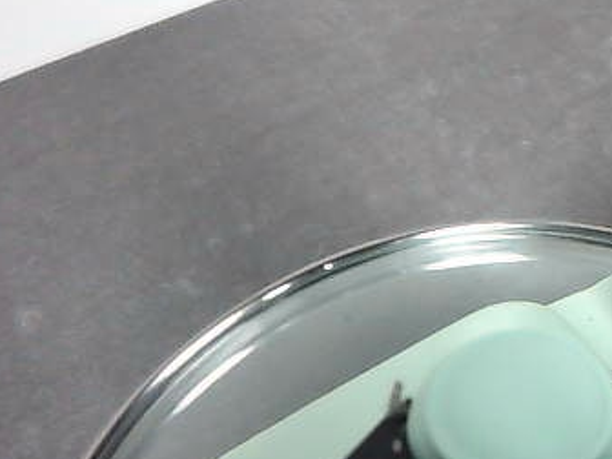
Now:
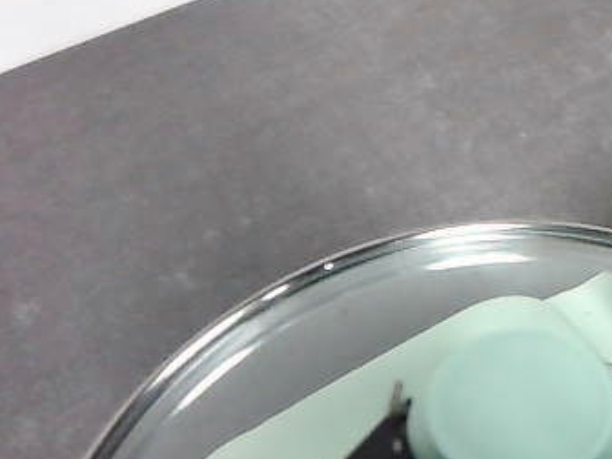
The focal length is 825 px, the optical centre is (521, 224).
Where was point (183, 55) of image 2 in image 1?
[185, 62]
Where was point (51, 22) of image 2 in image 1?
[54, 29]
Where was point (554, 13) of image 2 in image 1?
[556, 20]
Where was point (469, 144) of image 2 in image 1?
[471, 151]
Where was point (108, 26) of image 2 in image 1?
[110, 33]
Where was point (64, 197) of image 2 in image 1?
[66, 204]
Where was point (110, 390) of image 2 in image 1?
[112, 398]
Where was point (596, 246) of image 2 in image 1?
moved
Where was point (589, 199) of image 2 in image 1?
[591, 206]
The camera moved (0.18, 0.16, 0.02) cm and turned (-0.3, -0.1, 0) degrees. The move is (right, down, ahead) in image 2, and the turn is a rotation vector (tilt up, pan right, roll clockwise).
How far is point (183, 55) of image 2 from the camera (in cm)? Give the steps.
Match in image 1: (185, 62)
Lens distortion: small
Corrected for the turn = (185, 62) rotated by (0.3, 0.1, 0) degrees = (186, 58)
Disparity in x = 186 - 183 = 3 px, too small to triangulate
Depth by eye: about 56.5 cm
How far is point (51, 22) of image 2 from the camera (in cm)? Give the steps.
Match in image 1: (54, 29)
Lens distortion: small
Corrected for the turn = (54, 29) rotated by (0.3, 0.1, 0) degrees = (55, 25)
Disparity in x = 55 - 51 = 4 px, too small to triangulate
Depth by eye: about 55.6 cm
